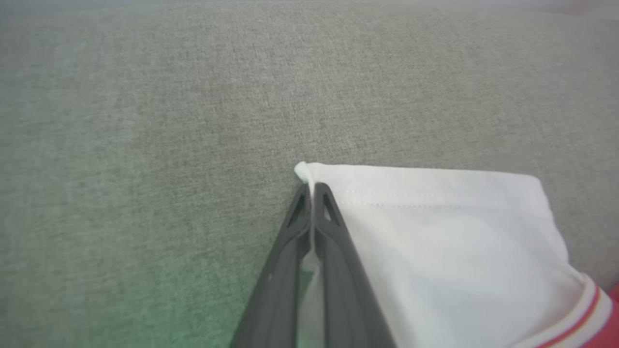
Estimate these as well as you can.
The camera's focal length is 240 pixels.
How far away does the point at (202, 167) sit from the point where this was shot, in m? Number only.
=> 0.098
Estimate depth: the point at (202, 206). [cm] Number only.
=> 9.4
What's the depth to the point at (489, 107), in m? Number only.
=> 0.140
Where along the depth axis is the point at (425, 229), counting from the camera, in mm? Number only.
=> 108
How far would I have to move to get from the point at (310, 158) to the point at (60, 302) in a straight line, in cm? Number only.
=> 10.7
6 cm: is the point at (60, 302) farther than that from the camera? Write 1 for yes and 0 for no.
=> 1
